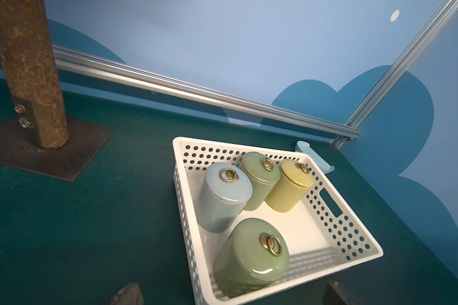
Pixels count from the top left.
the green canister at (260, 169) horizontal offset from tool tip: Right by 4.6 centimetres
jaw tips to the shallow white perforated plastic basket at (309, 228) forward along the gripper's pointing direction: 25.9 centimetres
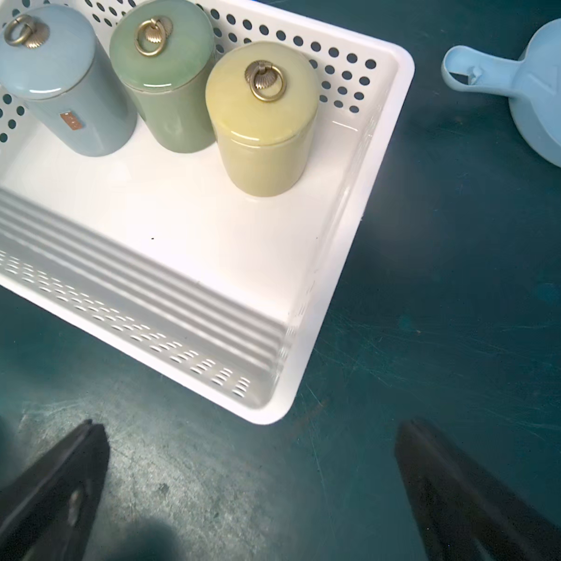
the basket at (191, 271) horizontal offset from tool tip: Left by 5.1 centimetres
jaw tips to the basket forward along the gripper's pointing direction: 19.1 centimetres
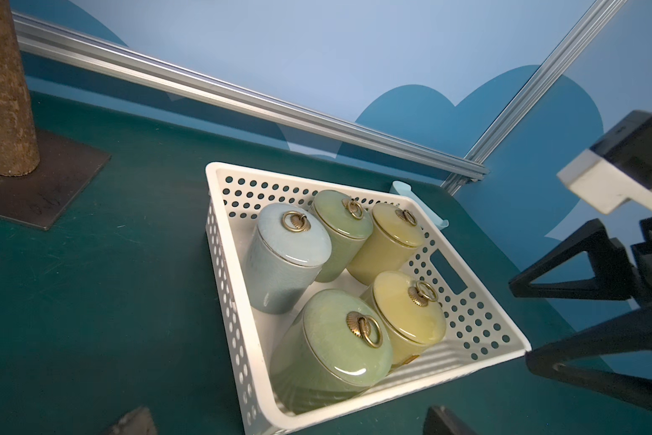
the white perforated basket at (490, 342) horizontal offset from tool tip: Right by 24.7 centimetres
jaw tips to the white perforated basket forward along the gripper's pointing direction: 20.1 centimetres
